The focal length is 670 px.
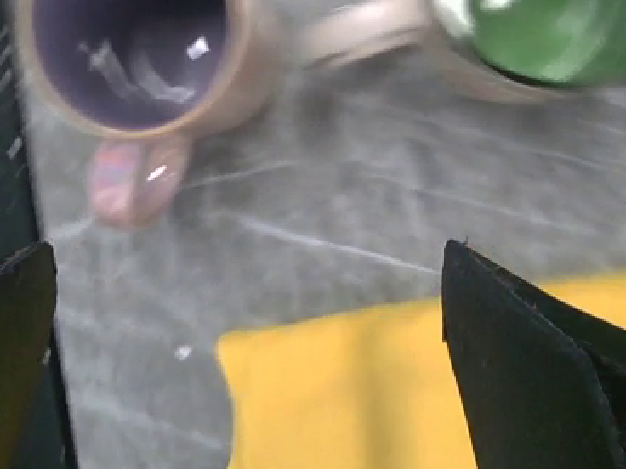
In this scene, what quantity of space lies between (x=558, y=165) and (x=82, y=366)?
0.28 metres

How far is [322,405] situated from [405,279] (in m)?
0.08

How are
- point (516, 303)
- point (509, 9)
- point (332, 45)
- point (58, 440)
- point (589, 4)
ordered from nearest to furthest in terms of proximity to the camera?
point (516, 303)
point (332, 45)
point (589, 4)
point (509, 9)
point (58, 440)

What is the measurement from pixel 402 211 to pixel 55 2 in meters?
0.20

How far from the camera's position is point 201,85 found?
1.150 feet

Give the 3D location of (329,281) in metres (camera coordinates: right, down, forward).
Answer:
(0.008, 0.024, 0.361)

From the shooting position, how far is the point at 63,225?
0.37m

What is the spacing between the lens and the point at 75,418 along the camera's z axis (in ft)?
1.27

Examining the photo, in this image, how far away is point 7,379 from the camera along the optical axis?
4.74 inches

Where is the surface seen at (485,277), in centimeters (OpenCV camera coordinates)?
(3.0, 0.7, 12.1)

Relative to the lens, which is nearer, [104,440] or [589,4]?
[589,4]

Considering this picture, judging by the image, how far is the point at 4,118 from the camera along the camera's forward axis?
363 mm

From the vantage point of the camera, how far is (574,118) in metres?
0.34

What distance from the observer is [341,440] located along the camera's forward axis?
1.139 ft

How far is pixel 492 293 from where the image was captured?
0.383 ft

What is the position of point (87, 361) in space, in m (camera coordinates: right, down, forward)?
(-0.129, 0.072, 0.381)

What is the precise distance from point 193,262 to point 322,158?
91mm

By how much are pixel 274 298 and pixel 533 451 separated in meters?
0.27

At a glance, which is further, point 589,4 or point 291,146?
point 291,146

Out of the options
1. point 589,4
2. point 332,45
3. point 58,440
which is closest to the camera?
point 332,45

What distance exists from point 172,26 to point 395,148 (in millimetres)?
135

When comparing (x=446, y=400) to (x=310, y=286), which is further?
(x=310, y=286)

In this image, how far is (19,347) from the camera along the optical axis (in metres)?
0.13
